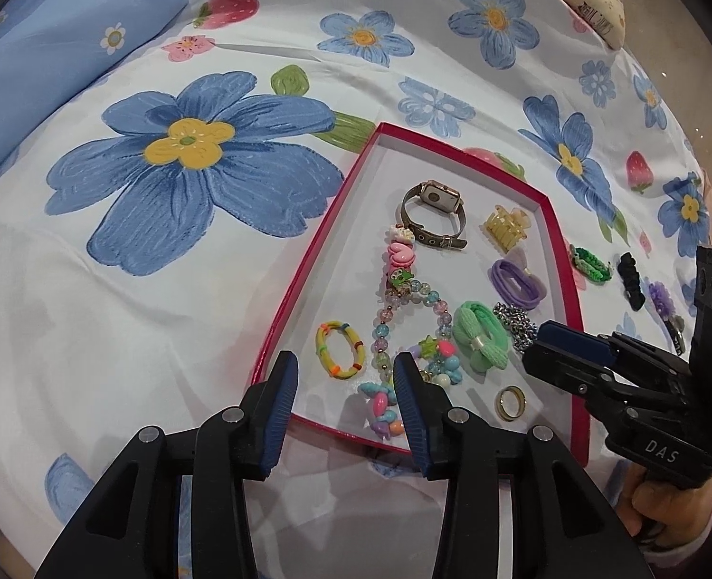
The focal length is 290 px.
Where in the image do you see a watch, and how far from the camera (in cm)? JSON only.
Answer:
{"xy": [435, 213], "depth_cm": 24.6}

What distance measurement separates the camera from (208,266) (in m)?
0.153

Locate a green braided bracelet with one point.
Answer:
(592, 263)

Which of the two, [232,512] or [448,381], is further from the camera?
[448,381]

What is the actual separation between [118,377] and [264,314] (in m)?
0.087

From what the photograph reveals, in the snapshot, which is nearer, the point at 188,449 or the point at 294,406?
the point at 188,449

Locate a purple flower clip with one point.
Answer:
(663, 299)

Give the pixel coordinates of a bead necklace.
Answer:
(406,325)

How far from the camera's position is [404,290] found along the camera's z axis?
0.186 meters

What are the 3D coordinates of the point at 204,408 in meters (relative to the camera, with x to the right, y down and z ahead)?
(-0.072, 0.057, 0.118)

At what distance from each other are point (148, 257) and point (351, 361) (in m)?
0.136

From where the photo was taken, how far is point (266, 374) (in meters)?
0.132

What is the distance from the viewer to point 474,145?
325 millimetres

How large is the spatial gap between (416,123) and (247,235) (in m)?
0.272

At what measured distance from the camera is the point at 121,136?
18.2 cm

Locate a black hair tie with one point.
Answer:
(630, 280)

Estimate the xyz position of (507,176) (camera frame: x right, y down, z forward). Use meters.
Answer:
(0.169, -0.124, 0.279)

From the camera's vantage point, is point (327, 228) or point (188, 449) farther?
point (327, 228)

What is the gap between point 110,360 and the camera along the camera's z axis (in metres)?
0.105

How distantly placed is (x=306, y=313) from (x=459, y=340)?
3.79 inches

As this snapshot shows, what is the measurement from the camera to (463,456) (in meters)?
0.062

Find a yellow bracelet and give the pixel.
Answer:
(340, 351)

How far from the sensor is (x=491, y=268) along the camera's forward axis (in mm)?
222
